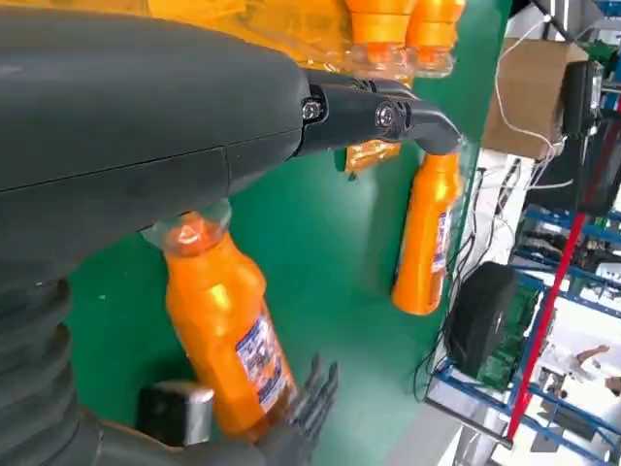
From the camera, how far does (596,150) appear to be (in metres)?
1.621

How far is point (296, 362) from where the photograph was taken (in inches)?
22.11

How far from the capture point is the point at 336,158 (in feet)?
1.580

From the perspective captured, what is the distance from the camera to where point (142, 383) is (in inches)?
14.95

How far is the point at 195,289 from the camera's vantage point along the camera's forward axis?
31.8cm

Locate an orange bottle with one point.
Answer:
[223,330]

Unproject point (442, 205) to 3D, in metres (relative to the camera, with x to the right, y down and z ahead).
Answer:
(0.197, -0.041, 0.600)

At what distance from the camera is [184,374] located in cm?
41.0

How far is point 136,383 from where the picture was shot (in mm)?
375

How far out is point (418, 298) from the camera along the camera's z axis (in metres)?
0.660
